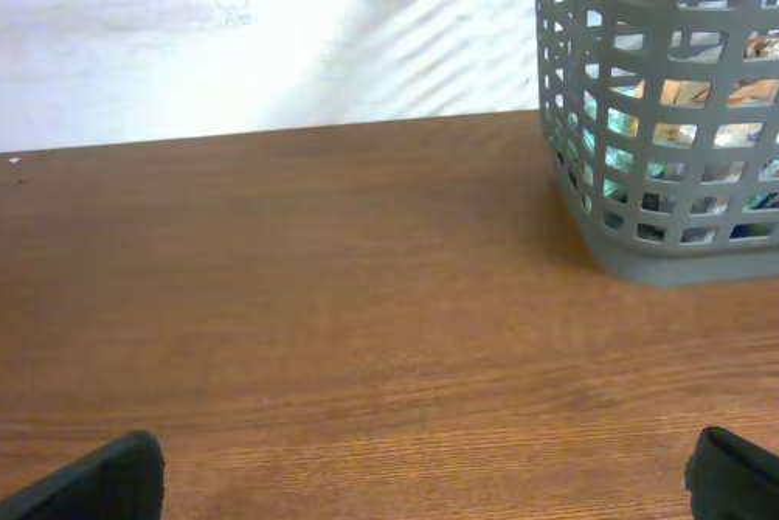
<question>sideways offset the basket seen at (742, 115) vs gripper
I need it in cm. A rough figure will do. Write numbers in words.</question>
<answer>right fifteen centimetres</answer>
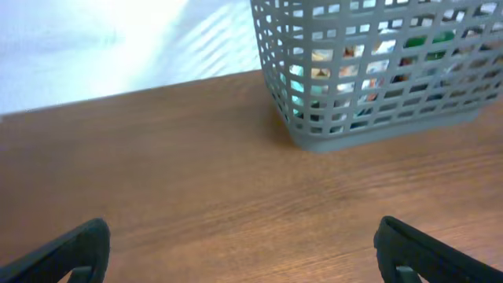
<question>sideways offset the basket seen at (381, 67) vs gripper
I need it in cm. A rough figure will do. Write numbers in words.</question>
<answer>right fifteen centimetres</answer>
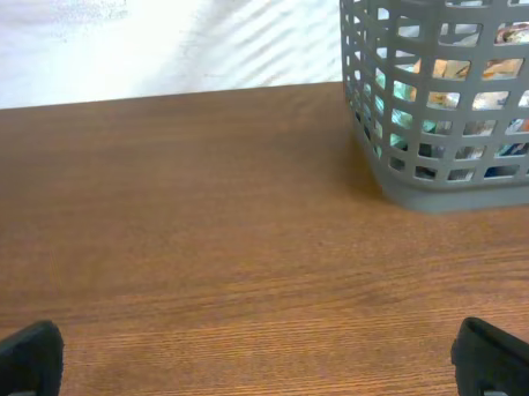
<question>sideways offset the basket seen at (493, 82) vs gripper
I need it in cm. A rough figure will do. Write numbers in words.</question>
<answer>right fifteen centimetres</answer>
